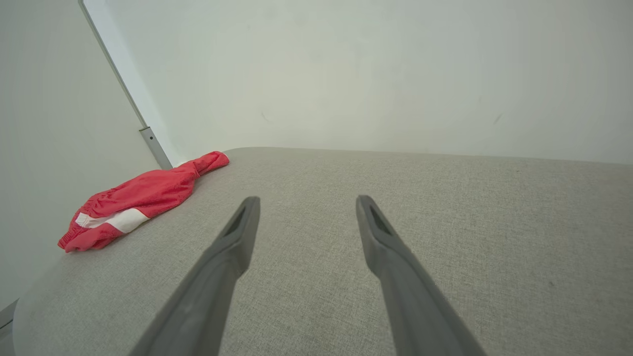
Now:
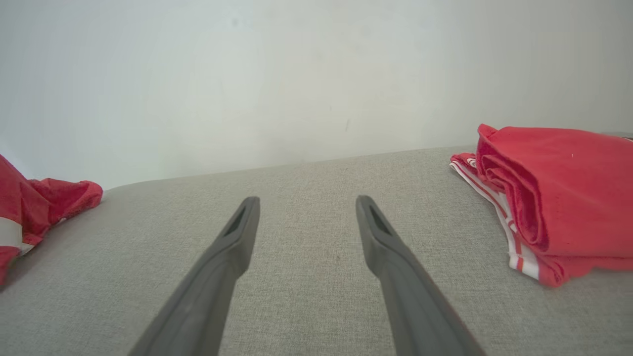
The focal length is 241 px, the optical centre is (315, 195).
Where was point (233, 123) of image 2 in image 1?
[364, 104]
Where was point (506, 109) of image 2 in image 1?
out of view
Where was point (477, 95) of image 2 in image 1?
out of view
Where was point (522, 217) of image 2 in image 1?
out of view
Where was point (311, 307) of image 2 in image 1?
[525, 333]
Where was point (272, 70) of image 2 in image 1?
[423, 48]
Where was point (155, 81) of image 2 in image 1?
[296, 57]
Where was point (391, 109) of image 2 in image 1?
[568, 104]
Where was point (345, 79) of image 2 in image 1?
[515, 63]
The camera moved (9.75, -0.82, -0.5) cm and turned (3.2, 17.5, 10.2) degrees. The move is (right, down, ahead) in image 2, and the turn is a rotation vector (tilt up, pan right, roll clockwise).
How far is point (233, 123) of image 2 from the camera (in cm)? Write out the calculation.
Match in image 1: (364, 104)
Lens distortion: small
With the camera's turn undone = (364, 104) rotated by (-3.2, -17.5, -10.2) degrees = (274, 119)
Parallax in x = 274 - 233 = 41 px
Pixels from centre = 274 - 315 = -41 px
Depth = (focal length * move right - pixels from centre * move ahead) / parallax = (241 * 9.75 - (-41) * (-0.5)) / 41 = (2349.75 - 20.5) / 41 = 2329.25 / 41 = 56.8 cm
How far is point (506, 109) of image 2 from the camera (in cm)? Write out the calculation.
Match in image 1: out of view, so can't triangulate
Estimated depth ~ 44.5 cm
